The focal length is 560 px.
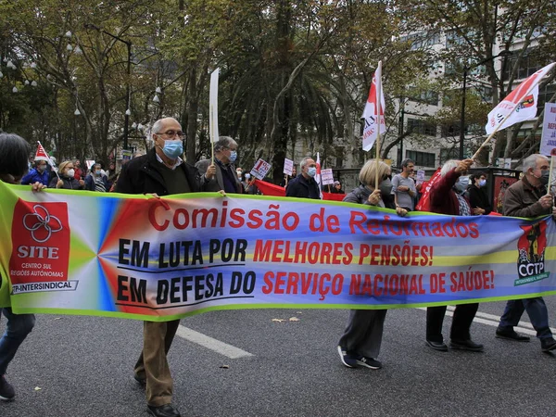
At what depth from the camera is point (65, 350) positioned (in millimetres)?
4883

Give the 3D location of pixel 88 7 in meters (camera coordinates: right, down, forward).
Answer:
(-7.59, -8.04, 22.47)

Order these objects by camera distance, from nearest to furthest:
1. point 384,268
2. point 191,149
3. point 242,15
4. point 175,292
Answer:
1. point 175,292
2. point 384,268
3. point 242,15
4. point 191,149

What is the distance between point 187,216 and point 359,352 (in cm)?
193

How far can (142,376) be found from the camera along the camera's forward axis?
4.01 metres

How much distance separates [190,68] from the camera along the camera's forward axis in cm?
2058

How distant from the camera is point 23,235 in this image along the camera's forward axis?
3.66 meters

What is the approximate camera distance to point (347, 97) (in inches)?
1038

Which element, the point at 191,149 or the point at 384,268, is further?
the point at 191,149

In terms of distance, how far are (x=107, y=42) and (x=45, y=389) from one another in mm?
26949

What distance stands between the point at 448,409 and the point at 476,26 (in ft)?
62.0

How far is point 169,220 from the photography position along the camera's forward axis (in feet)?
12.5

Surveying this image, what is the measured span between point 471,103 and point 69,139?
108 ft

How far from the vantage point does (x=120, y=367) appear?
14.6ft

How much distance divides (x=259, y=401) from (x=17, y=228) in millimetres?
1989

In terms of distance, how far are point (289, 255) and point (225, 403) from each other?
3.77 ft

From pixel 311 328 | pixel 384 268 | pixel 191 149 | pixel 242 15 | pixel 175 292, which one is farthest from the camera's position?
pixel 191 149

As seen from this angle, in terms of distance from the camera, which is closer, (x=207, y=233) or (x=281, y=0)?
(x=207, y=233)

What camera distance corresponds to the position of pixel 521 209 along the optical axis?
17.9 ft

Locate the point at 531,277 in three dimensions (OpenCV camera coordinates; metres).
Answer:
(2.35, 0.64, 5.20)

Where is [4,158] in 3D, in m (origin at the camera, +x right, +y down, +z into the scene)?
(-1.77, -0.32, 3.62)

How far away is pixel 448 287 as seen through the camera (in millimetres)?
4773

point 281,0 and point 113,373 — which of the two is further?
point 281,0
